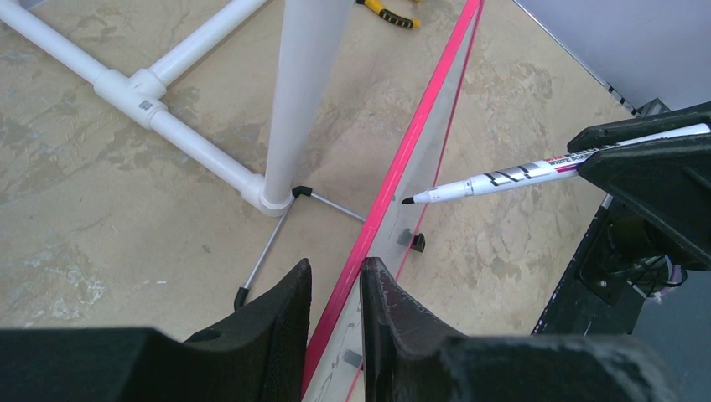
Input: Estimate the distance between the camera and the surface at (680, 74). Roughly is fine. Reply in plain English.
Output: Depth: 591 millimetres.
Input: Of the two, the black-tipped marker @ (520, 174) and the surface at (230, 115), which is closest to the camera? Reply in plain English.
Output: That would be the black-tipped marker @ (520, 174).
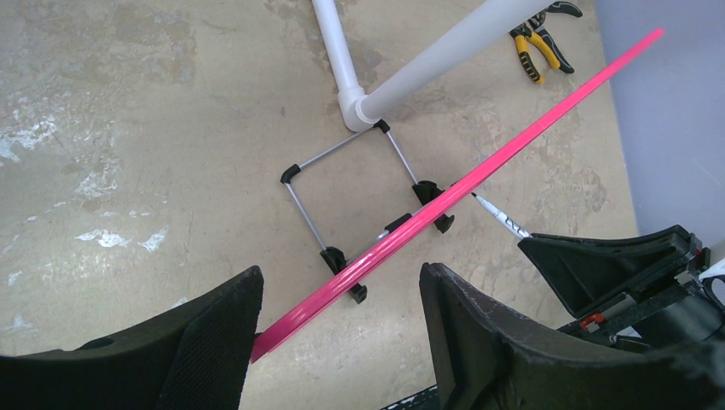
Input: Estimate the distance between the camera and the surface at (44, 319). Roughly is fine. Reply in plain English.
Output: Depth: 317 millimetres.
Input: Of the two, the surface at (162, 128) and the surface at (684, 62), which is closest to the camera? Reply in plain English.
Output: That would be the surface at (162, 128).
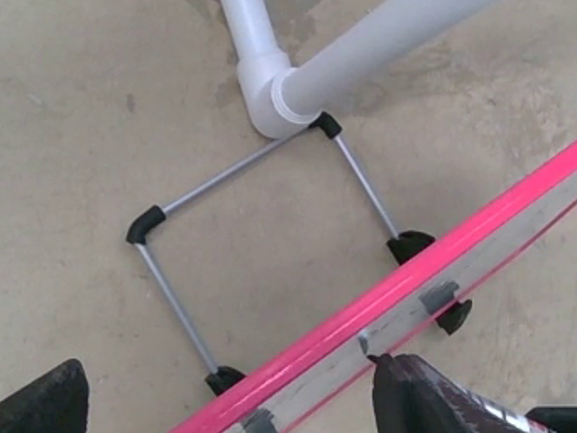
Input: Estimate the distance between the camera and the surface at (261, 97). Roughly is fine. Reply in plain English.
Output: Depth: 432 millimetres.
